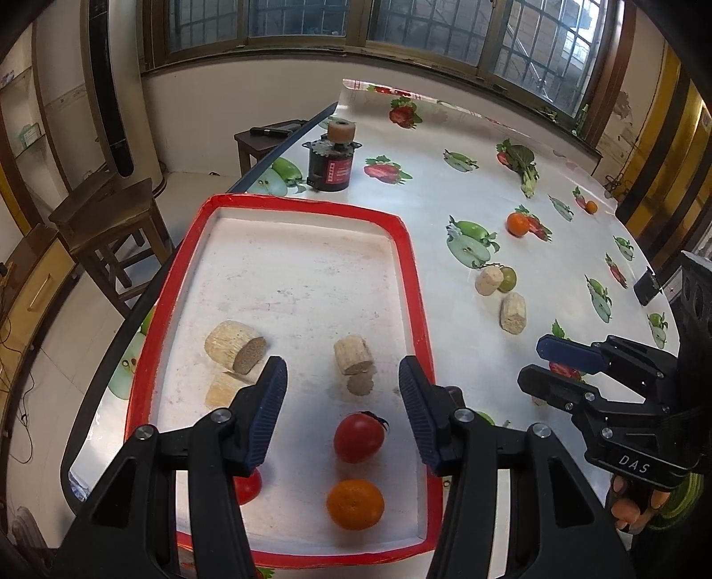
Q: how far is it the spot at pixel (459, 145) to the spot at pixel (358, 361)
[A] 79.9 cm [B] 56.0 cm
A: B
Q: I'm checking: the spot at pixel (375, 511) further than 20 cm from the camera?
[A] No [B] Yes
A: A
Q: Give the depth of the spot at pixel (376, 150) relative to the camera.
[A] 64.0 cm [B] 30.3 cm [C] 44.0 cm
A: C
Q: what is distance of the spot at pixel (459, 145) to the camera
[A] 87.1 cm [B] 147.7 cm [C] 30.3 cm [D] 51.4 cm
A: D
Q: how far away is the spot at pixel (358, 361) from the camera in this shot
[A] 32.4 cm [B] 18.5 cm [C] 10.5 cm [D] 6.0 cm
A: B
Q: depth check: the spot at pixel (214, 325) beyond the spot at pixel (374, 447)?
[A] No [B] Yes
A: B
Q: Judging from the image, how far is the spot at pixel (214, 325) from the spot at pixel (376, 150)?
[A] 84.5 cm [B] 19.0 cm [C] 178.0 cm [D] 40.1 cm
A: D
